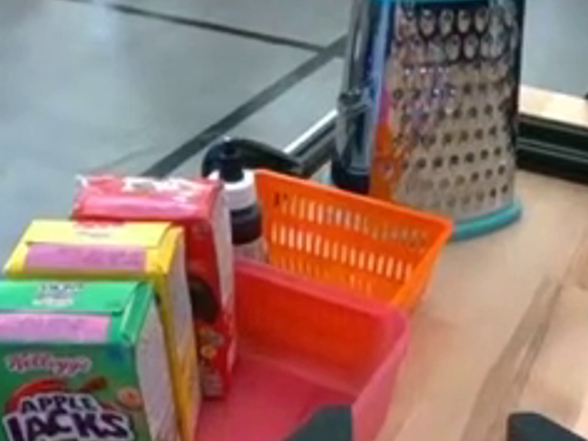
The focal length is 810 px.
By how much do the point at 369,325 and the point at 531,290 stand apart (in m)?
0.167

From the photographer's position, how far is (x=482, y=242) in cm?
60.4

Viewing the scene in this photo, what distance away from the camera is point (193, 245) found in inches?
16.19

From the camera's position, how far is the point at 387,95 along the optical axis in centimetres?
56.7

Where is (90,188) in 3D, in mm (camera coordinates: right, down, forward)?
(-102, -15, 424)

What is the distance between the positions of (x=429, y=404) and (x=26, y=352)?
9.22 inches

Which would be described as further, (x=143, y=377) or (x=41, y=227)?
(x=41, y=227)

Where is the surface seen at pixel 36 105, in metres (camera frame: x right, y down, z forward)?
(-0.860, -0.377, 2.842)

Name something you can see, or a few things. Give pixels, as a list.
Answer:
- orange mesh basket (350, 240)

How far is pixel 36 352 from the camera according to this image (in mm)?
331

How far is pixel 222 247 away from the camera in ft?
1.419

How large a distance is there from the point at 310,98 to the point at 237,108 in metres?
0.256

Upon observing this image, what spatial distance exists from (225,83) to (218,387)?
8.500 feet

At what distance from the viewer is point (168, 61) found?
315.7 cm

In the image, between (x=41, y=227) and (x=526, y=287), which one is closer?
(x=41, y=227)

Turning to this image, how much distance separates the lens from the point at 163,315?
0.372 meters

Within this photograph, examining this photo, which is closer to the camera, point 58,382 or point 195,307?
point 58,382

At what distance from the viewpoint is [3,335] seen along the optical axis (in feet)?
1.076
